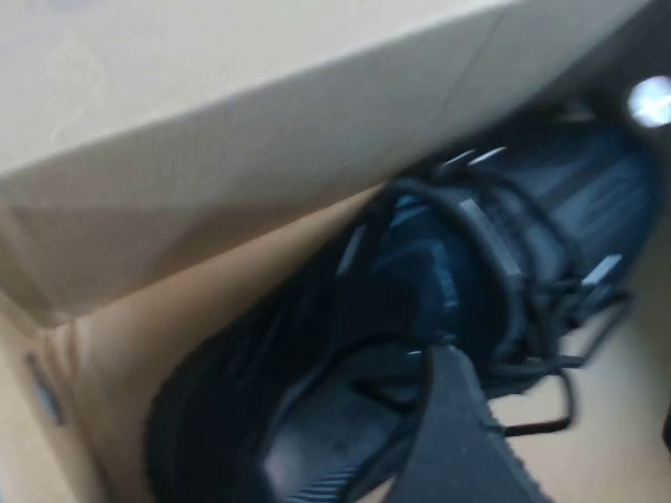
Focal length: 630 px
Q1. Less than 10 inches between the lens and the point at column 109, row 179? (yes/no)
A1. Yes

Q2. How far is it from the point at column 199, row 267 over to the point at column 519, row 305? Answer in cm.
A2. 13.4 centimetres

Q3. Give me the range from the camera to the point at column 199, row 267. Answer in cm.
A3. 27.6 centimetres

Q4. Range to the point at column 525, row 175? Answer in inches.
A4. 10.4 inches

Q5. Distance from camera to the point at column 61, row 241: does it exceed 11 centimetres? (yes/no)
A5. Yes

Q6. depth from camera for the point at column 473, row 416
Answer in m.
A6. 0.084 metres

